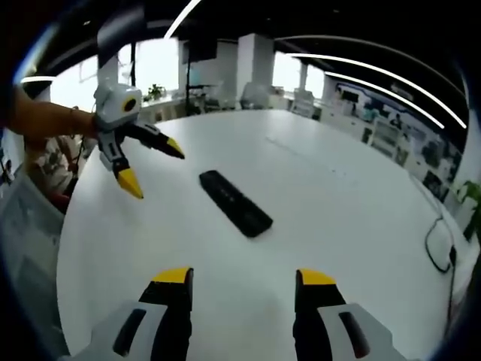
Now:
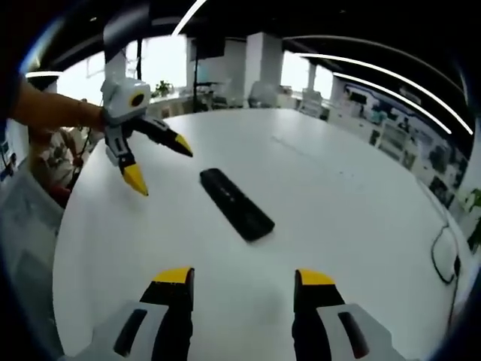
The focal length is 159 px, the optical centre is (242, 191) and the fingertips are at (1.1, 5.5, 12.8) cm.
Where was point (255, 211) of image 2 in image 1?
[254, 210]
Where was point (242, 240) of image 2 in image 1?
[242, 237]
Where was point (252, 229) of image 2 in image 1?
[251, 226]
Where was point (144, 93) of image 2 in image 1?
[136, 98]
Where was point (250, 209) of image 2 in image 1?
[249, 208]
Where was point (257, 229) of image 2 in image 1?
[256, 225]
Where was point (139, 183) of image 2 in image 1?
[134, 187]
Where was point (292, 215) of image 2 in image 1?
[289, 213]
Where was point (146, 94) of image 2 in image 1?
[138, 99]
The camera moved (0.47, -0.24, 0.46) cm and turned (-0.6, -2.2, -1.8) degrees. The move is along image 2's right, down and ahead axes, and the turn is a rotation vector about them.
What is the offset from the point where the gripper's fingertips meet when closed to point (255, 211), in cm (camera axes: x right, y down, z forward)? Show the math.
Match in image 1: (254, 210)
Lens distortion: small
With the camera's turn undone = (254, 210) rotated by (0.6, 2.2, 1.8) degrees = (260, 209)
Disparity in x = 260 - 255 = 5 px, too small to triangulate
Estimated depth ≈ 20.2 cm
Right of the camera = (x - centre x) · depth / focal length = (255 - 242) · 20.2 / 159 = 1.7 cm
Down from the camera = (y - centre y) · depth / focal length = (211 - 191) · 20.2 / 159 = 2.5 cm
Offset = (right, down, depth) - fingertips = (1.7, 2.5, 20.2) - (1.1, 5.5, 12.8) = (0.6, -3.0, 7.4) cm
Would closing now pinch that exact spot? no
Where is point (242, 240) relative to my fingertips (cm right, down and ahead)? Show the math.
Match in image 1: (242, 237)
Lens distortion: small
With the camera's turn undone = (242, 237) rotated by (0.6, 2.2, 1.8) degrees = (247, 235)
Disparity in x = 247 - 242 = 5 px, too small to triangulate
Estimated depth ≈ 18.1 cm
Right of the camera = (x - centre x) · depth / focal length = (242 - 242) · 18.1 / 159 = 0.0 cm
Down from the camera = (y - centre y) · depth / focal length = (240 - 191) · 18.1 / 159 = 5.6 cm
Offset = (right, down, depth) - fingertips = (0.0, 5.6, 18.1) - (1.1, 5.5, 12.8) = (-1.1, 0.1, 5.3) cm
Would closing now pinch that exact spot? no
